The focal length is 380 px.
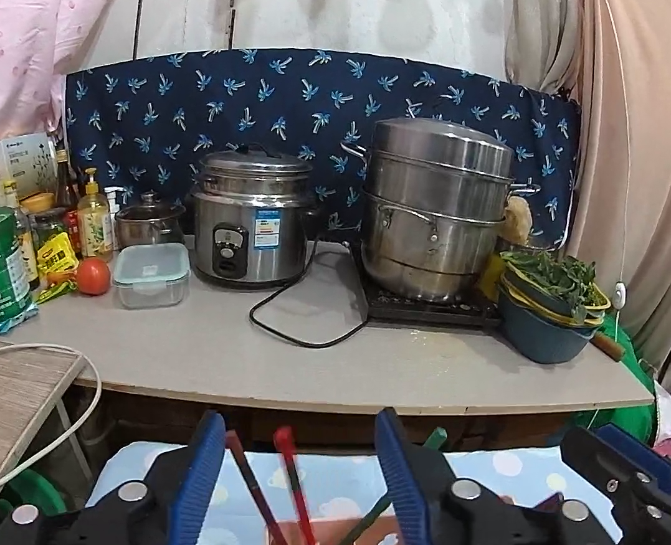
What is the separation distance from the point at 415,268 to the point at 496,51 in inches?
32.45

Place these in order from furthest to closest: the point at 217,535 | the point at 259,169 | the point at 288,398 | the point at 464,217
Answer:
1. the point at 259,169
2. the point at 464,217
3. the point at 288,398
4. the point at 217,535

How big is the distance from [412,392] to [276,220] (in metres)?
0.398

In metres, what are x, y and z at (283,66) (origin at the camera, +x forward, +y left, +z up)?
(0.846, 0.116, 0.512)

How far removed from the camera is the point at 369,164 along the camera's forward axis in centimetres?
70.2

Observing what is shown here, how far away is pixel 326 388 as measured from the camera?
1.684ft

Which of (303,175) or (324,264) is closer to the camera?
(303,175)

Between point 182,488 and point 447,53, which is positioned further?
point 447,53

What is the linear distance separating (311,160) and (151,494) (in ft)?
3.134

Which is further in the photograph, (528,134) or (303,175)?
(528,134)

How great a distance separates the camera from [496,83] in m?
0.890

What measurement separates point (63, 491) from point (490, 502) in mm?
734

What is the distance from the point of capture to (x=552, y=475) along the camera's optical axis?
424 mm

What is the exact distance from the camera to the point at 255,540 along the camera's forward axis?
31.5 centimetres

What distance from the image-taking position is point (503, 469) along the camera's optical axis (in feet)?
1.420

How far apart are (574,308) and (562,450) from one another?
50.7 cm

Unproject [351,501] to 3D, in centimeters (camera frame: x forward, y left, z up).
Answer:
(37.9, -2.3, -25.7)

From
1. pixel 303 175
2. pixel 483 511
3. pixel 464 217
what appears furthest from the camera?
pixel 303 175

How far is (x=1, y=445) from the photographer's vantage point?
0.269 metres

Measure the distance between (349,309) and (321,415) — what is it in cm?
24.5

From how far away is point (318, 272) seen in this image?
2.938 ft

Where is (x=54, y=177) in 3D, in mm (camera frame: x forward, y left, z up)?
(838, 769, 294)

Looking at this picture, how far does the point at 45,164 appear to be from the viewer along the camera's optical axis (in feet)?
2.596
